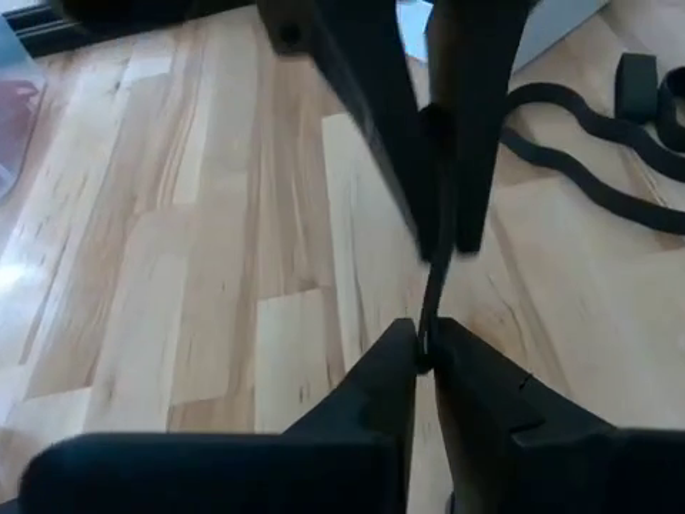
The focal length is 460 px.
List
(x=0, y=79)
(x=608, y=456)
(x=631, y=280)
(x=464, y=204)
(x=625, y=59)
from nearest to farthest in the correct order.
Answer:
1. (x=608, y=456)
2. (x=464, y=204)
3. (x=631, y=280)
4. (x=625, y=59)
5. (x=0, y=79)

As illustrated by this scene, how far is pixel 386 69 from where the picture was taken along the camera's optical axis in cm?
10.0

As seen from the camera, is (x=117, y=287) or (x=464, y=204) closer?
(x=464, y=204)

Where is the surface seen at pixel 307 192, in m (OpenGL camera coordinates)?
(-0.021, 0.041, -0.294)

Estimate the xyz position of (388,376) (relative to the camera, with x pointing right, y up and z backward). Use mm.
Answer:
(7, -19, -73)

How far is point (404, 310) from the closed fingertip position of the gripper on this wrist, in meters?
0.122

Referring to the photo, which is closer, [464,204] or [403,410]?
[403,410]

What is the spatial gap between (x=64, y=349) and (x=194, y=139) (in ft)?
0.553

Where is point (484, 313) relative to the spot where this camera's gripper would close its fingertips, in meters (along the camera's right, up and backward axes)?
(0.048, -0.007, -0.109)

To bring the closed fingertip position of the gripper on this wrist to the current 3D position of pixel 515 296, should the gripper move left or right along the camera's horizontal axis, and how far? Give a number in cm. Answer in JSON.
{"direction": "right", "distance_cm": 6.4}

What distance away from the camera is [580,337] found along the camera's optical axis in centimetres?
19.9

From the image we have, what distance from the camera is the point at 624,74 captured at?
0.270 meters

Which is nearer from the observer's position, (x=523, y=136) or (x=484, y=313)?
(x=484, y=313)

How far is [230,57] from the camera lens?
41.3cm

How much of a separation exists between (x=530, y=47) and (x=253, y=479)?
344 mm

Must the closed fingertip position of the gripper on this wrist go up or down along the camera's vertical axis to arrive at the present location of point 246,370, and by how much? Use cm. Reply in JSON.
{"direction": "down", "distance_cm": 3.6}

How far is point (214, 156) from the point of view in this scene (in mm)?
337

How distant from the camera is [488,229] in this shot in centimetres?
24.5

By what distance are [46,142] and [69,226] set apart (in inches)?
4.52

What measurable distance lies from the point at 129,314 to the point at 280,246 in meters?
0.092

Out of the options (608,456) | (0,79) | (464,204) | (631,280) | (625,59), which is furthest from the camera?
(0,79)

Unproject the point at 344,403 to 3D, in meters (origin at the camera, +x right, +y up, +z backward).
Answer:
(0.000, -0.021, -0.065)

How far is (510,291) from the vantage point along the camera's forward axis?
0.220 metres

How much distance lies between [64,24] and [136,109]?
175mm

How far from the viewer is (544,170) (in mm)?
259

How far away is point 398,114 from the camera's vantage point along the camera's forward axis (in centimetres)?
10.2

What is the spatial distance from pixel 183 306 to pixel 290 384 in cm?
8.3
